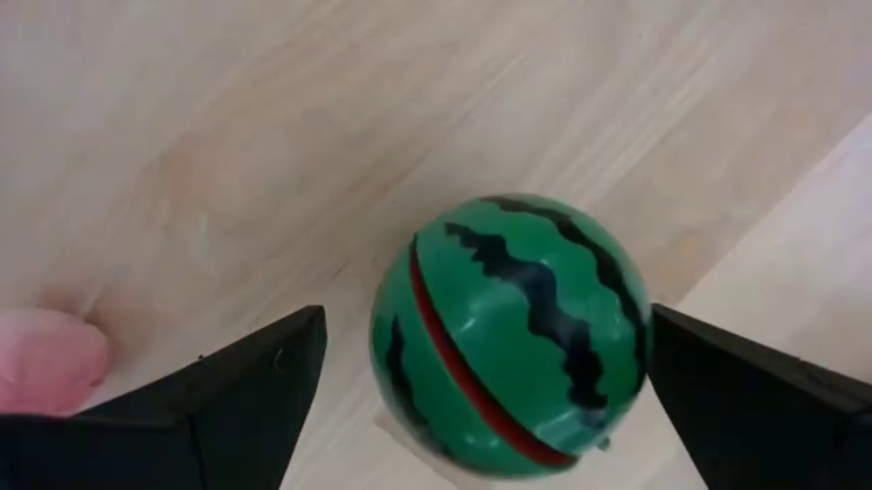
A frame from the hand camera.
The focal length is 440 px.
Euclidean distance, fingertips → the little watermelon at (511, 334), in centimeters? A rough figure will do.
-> 3 centimeters
